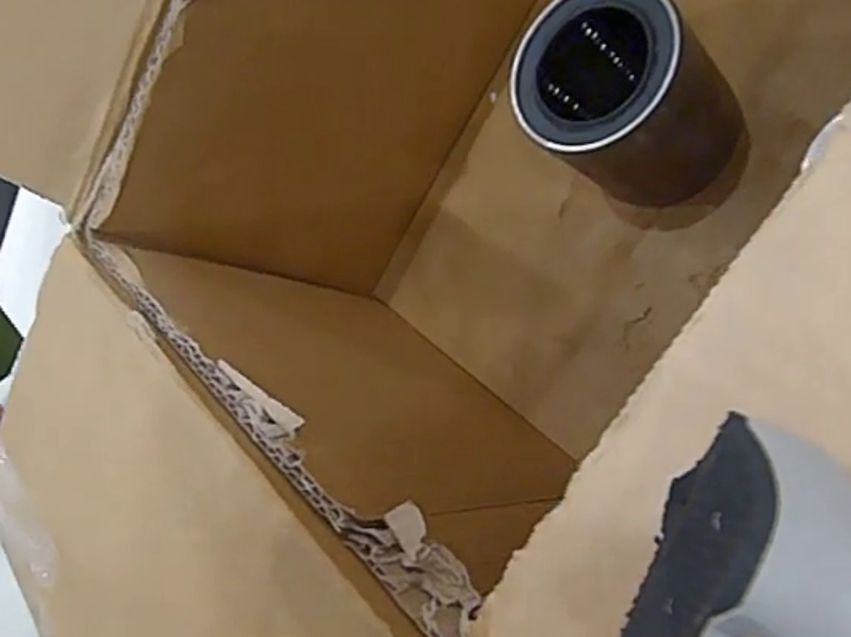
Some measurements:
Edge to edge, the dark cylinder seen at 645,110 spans 4.9 centimetres.
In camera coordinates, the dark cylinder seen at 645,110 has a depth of 20.6 centimetres.
